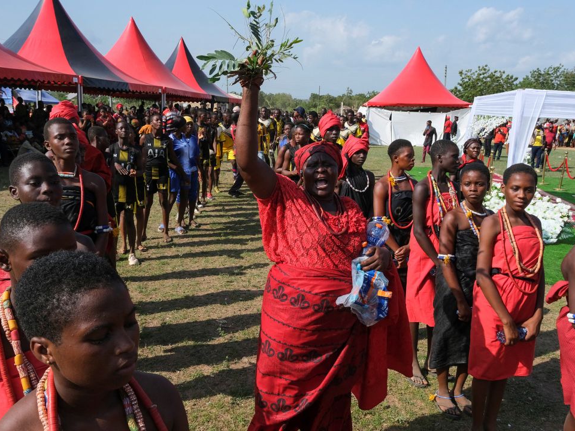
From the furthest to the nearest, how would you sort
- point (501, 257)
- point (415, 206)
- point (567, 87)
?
point (567, 87) → point (415, 206) → point (501, 257)

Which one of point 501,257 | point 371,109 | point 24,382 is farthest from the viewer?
point 371,109

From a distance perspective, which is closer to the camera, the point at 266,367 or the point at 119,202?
the point at 266,367

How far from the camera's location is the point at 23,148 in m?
5.13

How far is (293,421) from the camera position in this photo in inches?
105

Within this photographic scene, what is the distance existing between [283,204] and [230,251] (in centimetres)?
558

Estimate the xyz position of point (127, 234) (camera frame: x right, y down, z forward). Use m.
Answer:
(-2.34, 0.28, 7.19)

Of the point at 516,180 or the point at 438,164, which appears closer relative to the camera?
the point at 516,180

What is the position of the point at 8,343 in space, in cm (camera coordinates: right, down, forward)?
(-101, 46, 177)

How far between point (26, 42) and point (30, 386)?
17690 mm

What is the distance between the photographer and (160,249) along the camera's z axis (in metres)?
7.89

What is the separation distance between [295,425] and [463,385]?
196 cm

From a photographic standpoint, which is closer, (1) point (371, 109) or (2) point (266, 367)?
(2) point (266, 367)

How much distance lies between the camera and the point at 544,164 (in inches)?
611

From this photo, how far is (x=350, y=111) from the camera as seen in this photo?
1326cm

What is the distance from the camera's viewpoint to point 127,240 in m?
7.78

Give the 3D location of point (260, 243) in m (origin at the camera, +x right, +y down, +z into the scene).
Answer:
(-0.48, 0.49, 8.72)

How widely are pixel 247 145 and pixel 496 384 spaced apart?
2341mm

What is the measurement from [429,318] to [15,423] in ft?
10.9

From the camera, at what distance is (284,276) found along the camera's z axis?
257cm

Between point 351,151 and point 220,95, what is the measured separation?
88.5ft

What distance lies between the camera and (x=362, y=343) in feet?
8.94

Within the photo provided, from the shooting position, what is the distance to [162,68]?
21.8 m
